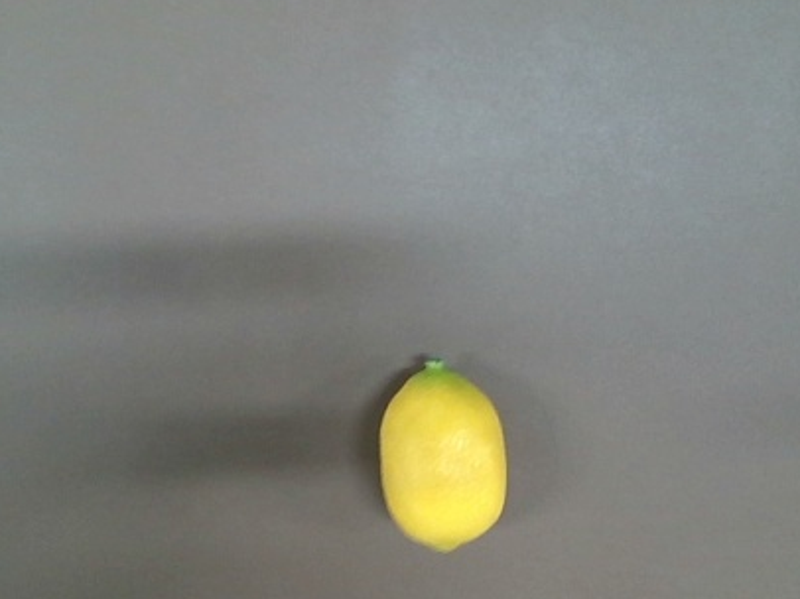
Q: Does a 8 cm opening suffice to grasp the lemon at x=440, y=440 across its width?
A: yes
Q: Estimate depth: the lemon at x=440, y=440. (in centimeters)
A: 35.3 cm
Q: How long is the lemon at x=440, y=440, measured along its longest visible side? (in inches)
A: 3.5 in
